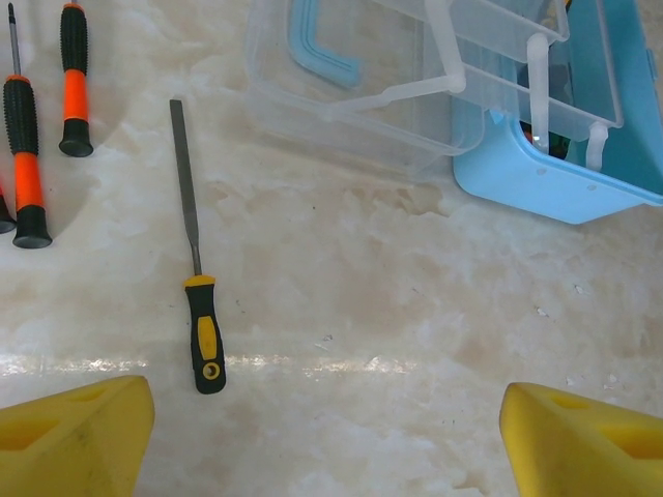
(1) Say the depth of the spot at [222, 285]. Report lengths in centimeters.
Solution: 23.2 cm
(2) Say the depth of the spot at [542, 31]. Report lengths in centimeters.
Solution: 18.7 cm
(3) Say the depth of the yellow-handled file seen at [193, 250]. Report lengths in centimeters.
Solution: 23.0 cm
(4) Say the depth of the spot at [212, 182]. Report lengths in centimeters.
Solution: 24.7 cm
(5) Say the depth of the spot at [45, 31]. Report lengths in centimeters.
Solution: 23.5 cm
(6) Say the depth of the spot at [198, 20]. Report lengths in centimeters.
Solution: 27.5 cm
